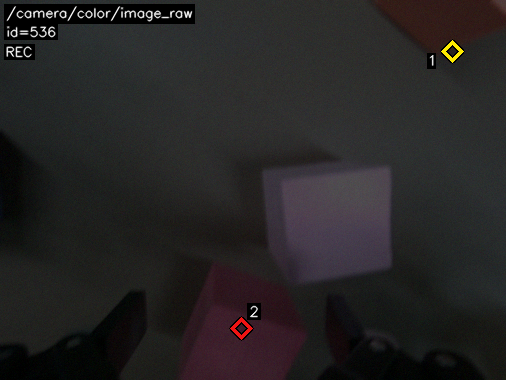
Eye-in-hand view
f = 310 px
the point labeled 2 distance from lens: 6.6 inches.
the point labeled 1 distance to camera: 8.7 inches.
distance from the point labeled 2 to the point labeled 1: 9.5 inches.
